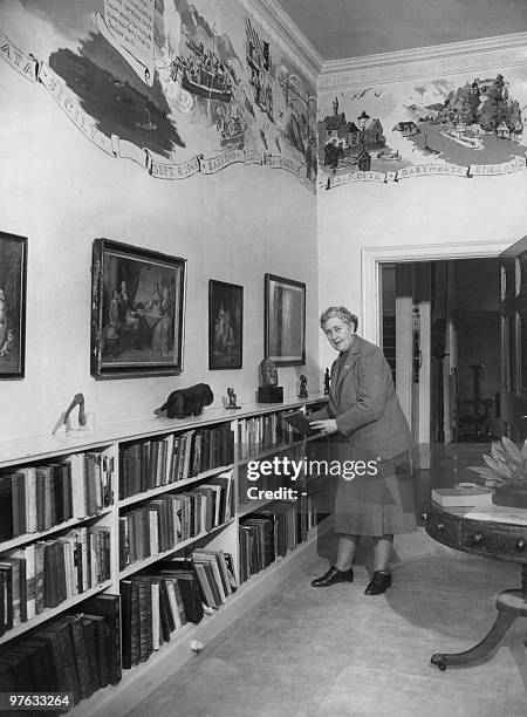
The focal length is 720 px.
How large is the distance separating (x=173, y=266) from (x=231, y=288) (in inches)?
32.9

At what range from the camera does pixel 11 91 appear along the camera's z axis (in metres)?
3.17

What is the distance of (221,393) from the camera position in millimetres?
5121

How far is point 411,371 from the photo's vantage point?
9250mm

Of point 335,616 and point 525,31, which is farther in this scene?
point 525,31

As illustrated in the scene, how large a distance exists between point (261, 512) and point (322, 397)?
1.49m

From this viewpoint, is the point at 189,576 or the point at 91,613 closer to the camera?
the point at 91,613

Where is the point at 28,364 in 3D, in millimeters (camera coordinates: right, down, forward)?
(-1079, 30, 3314)

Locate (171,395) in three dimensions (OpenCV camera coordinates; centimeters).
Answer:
(-54, 22, 421)

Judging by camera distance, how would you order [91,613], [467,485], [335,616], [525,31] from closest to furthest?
[91,613] → [467,485] → [335,616] → [525,31]

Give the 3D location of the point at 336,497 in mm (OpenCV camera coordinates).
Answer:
(517, 981, 5098)

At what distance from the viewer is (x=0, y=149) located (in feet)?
10.3

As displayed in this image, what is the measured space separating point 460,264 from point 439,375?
2.34 metres

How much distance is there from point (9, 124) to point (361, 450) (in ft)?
9.91

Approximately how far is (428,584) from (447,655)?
4.67 feet

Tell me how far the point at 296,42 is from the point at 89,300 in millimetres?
3810

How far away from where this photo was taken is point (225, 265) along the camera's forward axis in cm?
516

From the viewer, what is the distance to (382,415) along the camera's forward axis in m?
4.88

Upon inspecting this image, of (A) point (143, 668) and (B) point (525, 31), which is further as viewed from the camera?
(B) point (525, 31)

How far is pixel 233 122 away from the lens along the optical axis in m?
5.32

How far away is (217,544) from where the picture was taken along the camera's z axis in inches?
177

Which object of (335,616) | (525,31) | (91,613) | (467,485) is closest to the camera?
(91,613)

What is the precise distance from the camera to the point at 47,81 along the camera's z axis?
338cm
